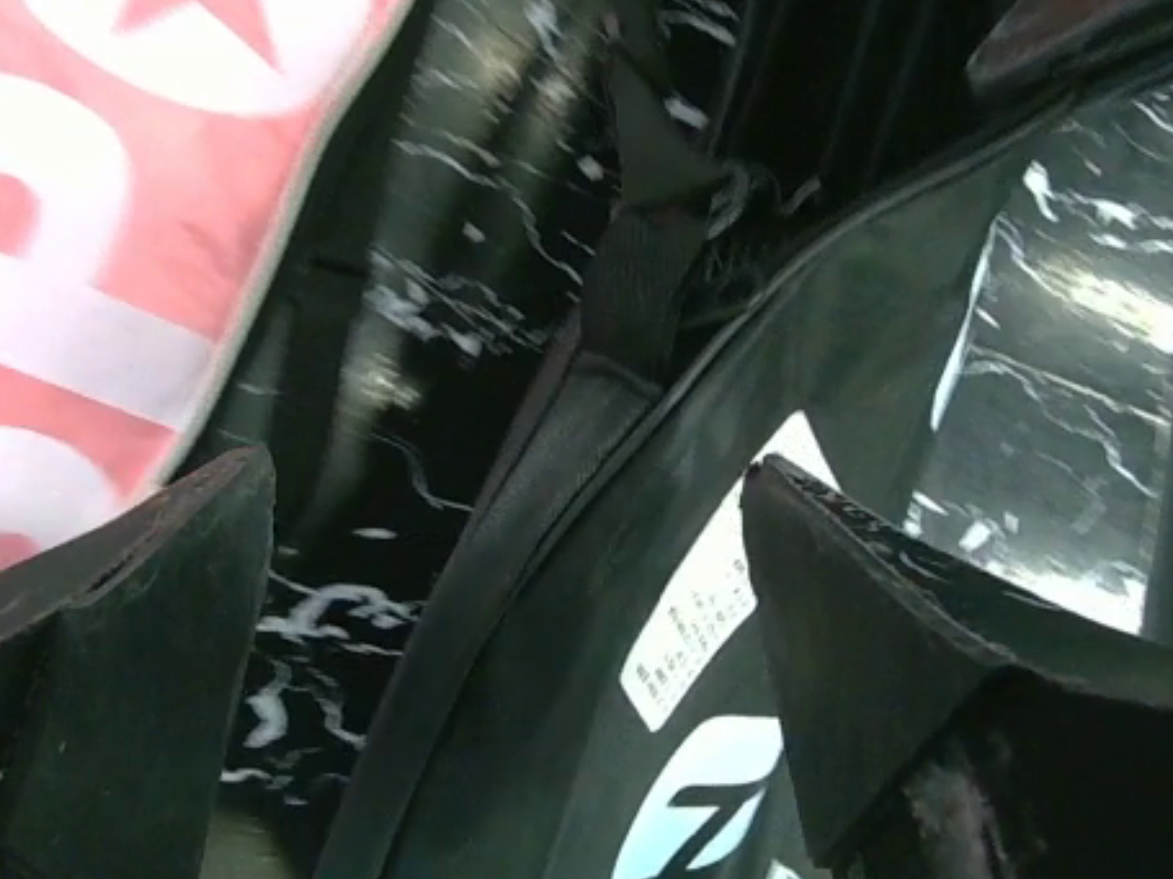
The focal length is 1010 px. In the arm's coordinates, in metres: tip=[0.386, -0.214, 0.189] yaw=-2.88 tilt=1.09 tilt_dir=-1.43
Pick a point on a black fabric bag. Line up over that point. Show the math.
Black fabric bag: at (571, 792)
Going straight down, the gripper lands at: (380, 524)
Gap right in the image ≈ 0.023 m
Gap up in the image ≈ -0.054 m
Image right, in the arm's axes = (cos(yaw), sin(yaw)) = (cos(-2.88), sin(-2.88)) = (-0.966, -0.259)
Image up, in the arm's axes = (-sin(yaw), cos(yaw)) = (0.259, -0.966)
Move = gap right × image right + gap up × image up = 0.023 × (-0.966, -0.259) + (-0.054) × (0.259, -0.966) = (-0.036, 0.046) m
Target = tip + move = (0.386, -0.214) + (-0.036, 0.046) = (0.350, -0.168) m
Distance to move = √((-0.036)² + 0.046²) = 0.058 m
Lined up before moving (within 0.02 m)? 0.058 ≥ 0.02, so no
